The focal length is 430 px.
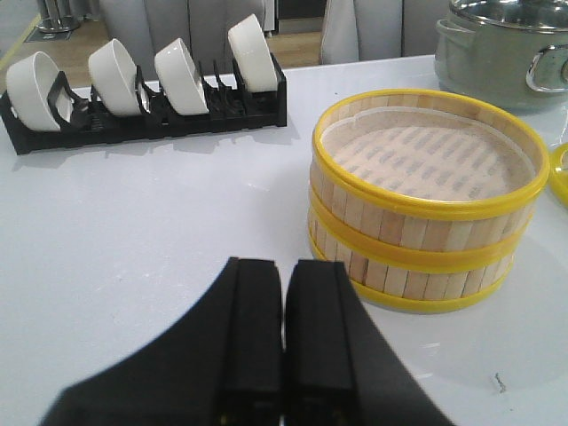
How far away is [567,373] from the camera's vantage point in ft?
1.20

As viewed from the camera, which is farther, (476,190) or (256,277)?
(476,190)

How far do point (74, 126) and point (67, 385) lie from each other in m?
0.40

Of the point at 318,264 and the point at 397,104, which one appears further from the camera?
the point at 397,104

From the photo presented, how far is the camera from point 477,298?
1.367 feet

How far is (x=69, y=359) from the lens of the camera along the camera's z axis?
37.7cm

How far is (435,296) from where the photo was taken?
0.40 metres

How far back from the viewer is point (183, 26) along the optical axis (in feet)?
4.70

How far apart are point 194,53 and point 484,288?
130.2cm

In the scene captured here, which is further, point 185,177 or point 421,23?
point 421,23

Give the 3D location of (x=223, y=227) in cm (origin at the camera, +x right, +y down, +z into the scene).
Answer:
(-7.2, 4.0, 51.0)

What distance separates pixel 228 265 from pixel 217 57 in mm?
1445

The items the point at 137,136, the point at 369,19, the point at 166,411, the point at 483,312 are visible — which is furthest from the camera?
the point at 369,19

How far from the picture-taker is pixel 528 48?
2.143ft

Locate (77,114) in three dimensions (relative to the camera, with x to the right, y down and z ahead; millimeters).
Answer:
(-318, -120, 673)

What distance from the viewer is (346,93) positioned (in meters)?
0.80

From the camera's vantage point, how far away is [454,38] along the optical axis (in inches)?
27.68

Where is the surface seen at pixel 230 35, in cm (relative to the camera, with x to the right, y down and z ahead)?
(-8.1, -23.6, 65.0)

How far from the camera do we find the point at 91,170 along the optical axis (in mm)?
603

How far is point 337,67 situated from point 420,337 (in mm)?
634

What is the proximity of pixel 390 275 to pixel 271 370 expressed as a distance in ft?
1.11

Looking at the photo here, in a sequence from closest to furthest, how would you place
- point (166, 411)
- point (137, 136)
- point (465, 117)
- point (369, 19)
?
1. point (166, 411)
2. point (465, 117)
3. point (137, 136)
4. point (369, 19)

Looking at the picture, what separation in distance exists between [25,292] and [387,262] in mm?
353
